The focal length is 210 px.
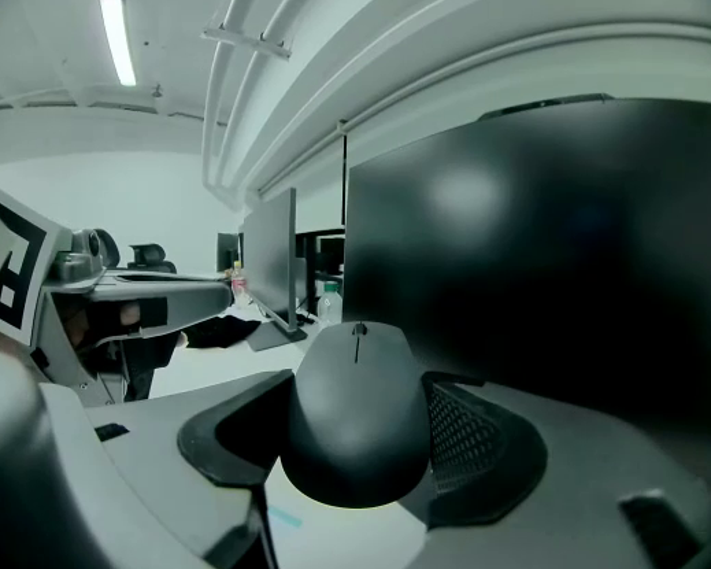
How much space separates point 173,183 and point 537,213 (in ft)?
12.34

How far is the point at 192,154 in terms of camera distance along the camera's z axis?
232.6 cm

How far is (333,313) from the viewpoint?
47.0 centimetres

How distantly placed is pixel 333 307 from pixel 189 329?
51.4 cm

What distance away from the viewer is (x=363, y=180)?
271 mm

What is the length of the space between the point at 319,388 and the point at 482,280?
15.5cm

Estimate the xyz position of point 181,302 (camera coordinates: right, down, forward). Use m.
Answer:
(-0.115, 0.013, 0.115)

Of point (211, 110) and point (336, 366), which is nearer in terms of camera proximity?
point (336, 366)

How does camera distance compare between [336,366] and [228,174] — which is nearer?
[336,366]

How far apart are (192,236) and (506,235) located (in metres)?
3.48

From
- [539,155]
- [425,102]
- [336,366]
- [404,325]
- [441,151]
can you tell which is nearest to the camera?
[336,366]

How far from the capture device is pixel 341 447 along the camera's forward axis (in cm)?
6.5

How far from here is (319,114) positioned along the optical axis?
0.88 m

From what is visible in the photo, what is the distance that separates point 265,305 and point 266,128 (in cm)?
144.1

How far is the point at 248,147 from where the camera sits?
1.55m

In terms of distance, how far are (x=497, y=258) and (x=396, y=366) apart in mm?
129

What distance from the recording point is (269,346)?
596 millimetres

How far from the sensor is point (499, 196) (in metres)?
0.14

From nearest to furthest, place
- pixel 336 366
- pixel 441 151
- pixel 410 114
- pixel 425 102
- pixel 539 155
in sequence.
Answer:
pixel 336 366 < pixel 539 155 < pixel 441 151 < pixel 425 102 < pixel 410 114

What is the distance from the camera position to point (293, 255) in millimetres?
425

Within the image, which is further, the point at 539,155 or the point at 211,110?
the point at 211,110

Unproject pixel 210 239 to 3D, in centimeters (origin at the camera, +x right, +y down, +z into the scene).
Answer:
(-214.9, -64.1, 265.9)

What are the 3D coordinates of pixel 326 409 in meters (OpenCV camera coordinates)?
(-0.011, 0.048, 0.074)
